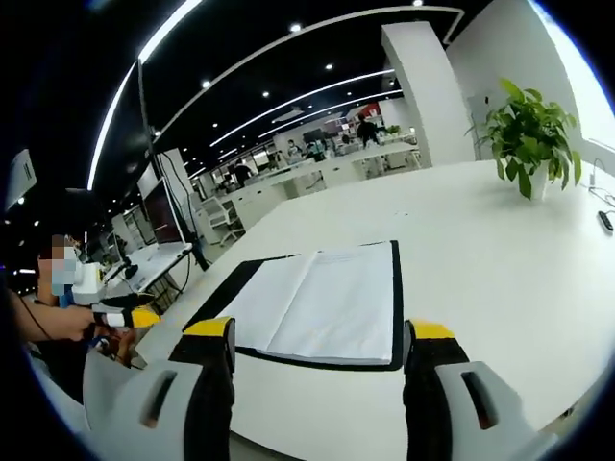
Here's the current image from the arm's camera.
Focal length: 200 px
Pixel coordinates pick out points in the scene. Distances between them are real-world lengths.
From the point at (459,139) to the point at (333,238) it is 2.73 m.
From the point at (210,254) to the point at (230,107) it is 3.28 m.
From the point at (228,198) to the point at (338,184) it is 1.90 m.
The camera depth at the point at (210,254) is 3.09 m.
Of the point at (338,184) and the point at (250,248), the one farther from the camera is the point at (338,184).
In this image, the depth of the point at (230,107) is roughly 3.64 m.
